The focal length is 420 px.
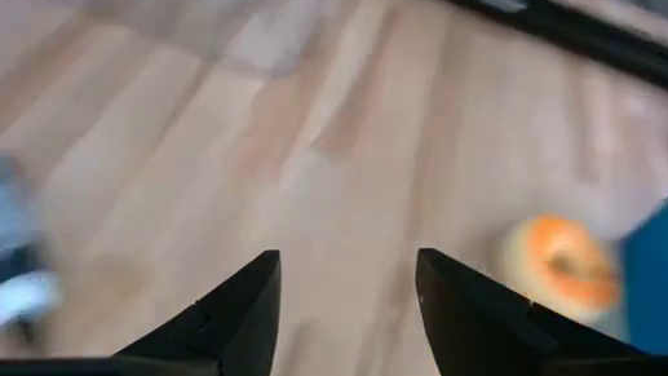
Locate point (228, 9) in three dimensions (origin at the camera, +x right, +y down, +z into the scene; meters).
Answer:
(-0.098, -0.164, 0.389)

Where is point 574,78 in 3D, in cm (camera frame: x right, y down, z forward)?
(26.4, -12.1, 47.4)

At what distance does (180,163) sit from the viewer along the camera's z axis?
0.947 feet

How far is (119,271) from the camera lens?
0.240 meters

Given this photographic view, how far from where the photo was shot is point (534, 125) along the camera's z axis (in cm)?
40.8

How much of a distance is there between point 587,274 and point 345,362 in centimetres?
17.6

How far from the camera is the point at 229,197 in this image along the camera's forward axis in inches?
11.20

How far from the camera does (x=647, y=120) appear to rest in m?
0.464

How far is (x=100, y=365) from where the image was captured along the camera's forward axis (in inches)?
1.32

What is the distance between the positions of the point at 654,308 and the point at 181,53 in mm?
396

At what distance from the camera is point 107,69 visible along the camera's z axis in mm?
317

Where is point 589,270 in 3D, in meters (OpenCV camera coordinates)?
(0.175, 0.057, 0.291)

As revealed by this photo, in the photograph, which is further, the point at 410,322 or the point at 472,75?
the point at 472,75

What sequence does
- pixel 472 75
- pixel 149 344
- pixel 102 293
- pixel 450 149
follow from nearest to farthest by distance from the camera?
pixel 149 344
pixel 102 293
pixel 450 149
pixel 472 75

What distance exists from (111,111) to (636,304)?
40.0cm

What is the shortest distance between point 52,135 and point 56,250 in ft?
0.281

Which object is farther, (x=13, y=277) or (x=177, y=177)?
(x=177, y=177)

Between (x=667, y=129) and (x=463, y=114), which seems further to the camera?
(x=667, y=129)

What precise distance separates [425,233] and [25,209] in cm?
25.3

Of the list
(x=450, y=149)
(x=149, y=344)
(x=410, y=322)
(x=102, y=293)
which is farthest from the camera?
(x=450, y=149)

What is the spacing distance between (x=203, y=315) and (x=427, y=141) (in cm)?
31.5

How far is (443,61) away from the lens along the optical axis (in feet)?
1.411

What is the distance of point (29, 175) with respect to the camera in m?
0.257
